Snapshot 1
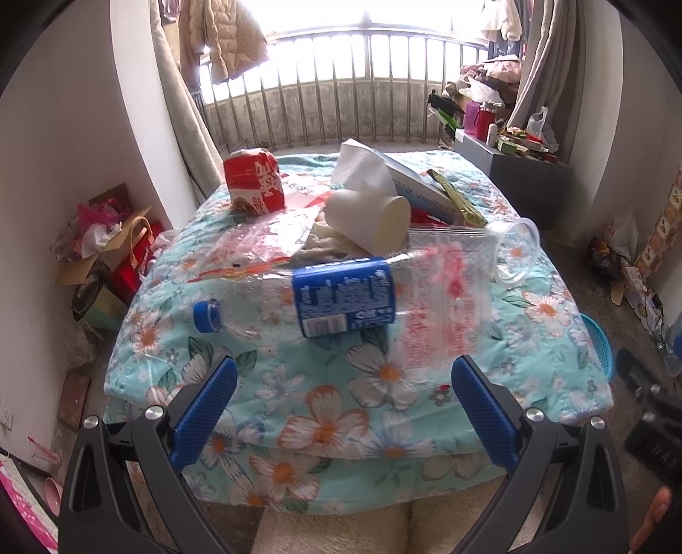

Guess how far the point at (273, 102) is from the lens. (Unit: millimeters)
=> ~1753mm
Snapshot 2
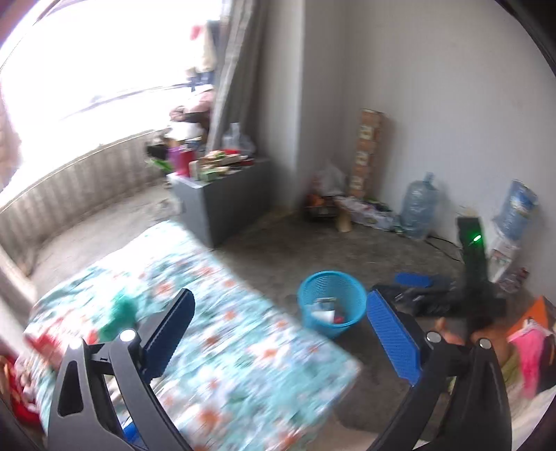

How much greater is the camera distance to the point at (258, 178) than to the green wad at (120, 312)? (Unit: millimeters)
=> ~1020mm
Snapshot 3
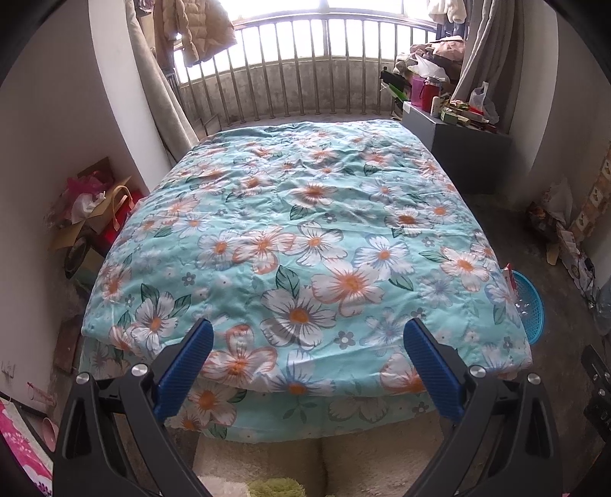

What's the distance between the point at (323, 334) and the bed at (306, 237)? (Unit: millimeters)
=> ~123mm
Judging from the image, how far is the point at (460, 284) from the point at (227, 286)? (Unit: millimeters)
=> ~259mm
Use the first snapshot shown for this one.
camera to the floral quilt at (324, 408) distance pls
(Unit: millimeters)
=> ~198mm
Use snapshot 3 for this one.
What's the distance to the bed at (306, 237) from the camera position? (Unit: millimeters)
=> ~284mm
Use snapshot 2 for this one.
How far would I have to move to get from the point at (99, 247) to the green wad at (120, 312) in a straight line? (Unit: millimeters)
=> ~1359mm
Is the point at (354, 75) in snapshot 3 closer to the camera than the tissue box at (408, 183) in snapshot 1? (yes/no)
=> No
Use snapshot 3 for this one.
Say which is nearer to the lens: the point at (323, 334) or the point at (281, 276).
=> The point at (323, 334)
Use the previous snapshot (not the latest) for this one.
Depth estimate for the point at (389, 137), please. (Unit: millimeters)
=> ~1358mm
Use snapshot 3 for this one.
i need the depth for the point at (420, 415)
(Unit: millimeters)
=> ~188mm
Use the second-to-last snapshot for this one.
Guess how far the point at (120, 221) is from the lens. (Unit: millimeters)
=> ~1437mm
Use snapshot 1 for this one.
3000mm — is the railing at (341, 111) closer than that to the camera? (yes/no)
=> Yes
